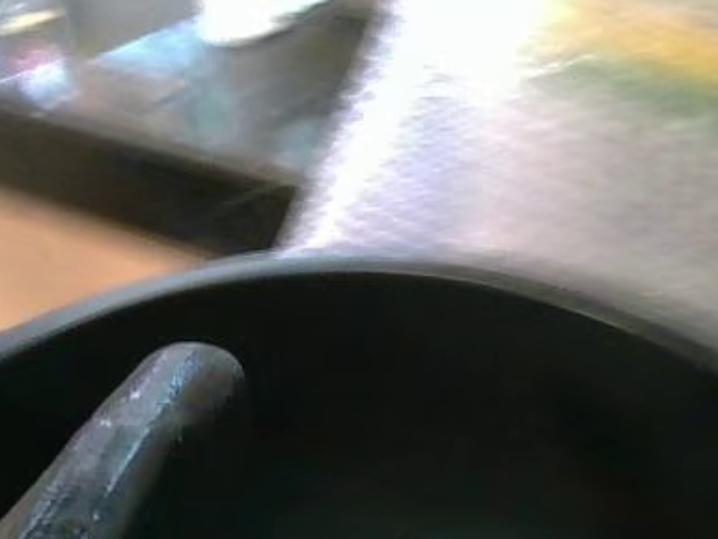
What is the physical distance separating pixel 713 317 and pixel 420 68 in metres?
0.13

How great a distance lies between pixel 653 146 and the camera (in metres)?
0.20

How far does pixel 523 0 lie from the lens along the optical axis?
205 millimetres

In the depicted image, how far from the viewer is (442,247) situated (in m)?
0.25

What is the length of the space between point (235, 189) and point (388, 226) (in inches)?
11.36

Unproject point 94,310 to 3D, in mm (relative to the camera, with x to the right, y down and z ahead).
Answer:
(-69, 11, 204)

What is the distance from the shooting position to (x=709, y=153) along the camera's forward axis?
0.616 feet

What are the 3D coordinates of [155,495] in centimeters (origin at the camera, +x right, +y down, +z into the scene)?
(-1.8, 2.1, 7.0)

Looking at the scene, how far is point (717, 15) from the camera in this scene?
0.572ft

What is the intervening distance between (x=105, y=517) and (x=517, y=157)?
0.18 meters

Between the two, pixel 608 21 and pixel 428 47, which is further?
pixel 428 47

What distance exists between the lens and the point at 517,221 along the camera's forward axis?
0.23m

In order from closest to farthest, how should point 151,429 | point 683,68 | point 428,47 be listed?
point 151,429 → point 683,68 → point 428,47

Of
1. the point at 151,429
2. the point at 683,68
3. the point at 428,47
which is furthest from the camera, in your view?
the point at 428,47

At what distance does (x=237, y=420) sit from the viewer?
9.5cm

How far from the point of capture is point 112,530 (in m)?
0.06

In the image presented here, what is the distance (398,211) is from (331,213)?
36 millimetres

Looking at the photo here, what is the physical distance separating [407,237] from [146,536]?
0.639ft

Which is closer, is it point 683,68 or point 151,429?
point 151,429

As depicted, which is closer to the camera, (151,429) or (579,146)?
(151,429)

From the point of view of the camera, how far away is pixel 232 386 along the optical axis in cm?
9.5

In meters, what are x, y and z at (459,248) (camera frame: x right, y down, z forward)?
(0.033, -0.006, 0.243)
